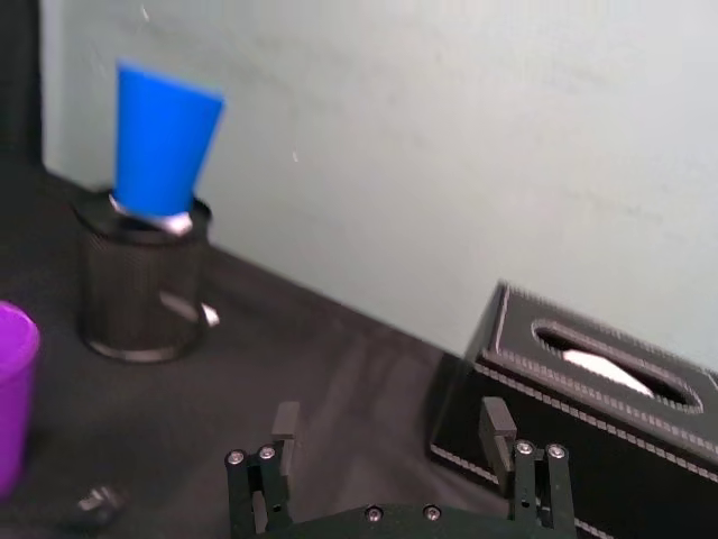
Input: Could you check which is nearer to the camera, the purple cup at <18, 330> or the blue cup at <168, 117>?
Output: The purple cup at <18, 330> and the blue cup at <168, 117> differ in depth, and the closer of them is the purple cup.
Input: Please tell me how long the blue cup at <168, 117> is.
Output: Taking its longest dimension, the blue cup at <168, 117> measures about 84 millimeters.
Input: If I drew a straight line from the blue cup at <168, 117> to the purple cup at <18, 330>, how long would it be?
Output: Measured point to point, the blue cup at <168, 117> and the purple cup at <18, 330> are 134 millimeters apart.
